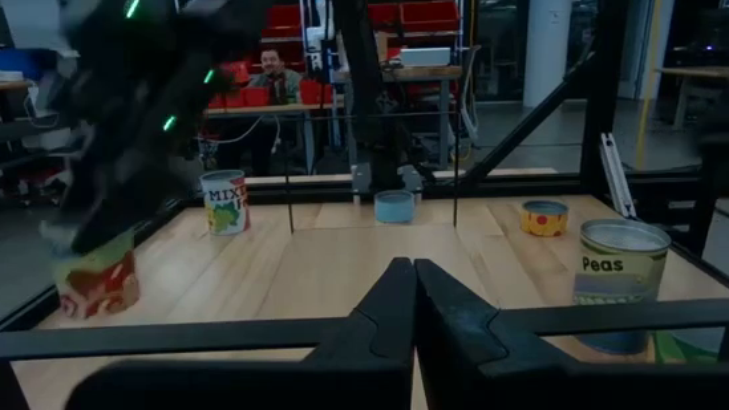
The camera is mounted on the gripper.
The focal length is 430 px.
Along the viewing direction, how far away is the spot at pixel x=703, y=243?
I'd estimate 29.8 in.
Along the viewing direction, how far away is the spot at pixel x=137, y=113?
I'd estimate 14.5 in.
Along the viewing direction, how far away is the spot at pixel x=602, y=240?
I'd estimate 13.9 in.
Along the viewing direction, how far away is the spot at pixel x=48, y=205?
I'd estimate 160.8 in.
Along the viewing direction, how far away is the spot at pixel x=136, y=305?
I'd estimate 19.3 in.
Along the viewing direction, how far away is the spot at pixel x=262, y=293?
I'd estimate 19.7 in.
